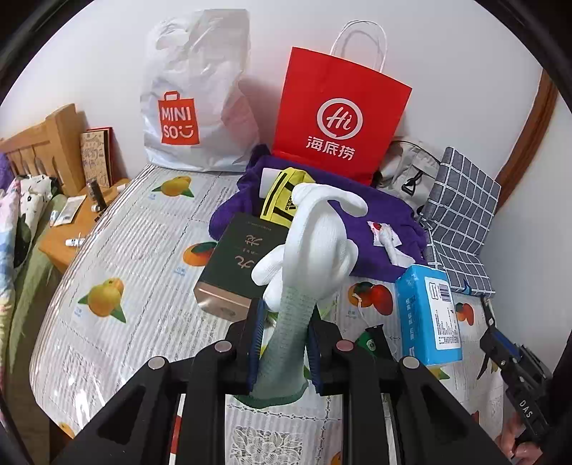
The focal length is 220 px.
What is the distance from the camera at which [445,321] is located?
0.24 m

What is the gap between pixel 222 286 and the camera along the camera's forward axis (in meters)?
0.21

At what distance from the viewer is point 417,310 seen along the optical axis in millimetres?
259

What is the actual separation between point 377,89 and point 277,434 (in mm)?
529

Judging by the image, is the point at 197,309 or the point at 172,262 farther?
the point at 172,262

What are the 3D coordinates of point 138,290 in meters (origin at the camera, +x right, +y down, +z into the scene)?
(-0.194, 0.056, 0.247)

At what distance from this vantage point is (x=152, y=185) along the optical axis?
1.199ft

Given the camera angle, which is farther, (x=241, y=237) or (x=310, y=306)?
(x=241, y=237)

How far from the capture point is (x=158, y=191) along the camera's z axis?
358 mm

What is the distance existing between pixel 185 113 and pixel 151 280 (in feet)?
0.87

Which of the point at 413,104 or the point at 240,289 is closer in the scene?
the point at 240,289

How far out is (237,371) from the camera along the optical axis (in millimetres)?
66

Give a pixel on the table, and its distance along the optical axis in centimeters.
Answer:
(118,250), 27.3 centimeters

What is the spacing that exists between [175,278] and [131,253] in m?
0.09

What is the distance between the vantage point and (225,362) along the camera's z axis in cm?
6.8

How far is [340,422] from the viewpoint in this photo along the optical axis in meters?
0.20

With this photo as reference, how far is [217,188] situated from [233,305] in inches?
10.19

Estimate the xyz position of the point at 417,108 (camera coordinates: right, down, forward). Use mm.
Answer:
(331, -343, 381)
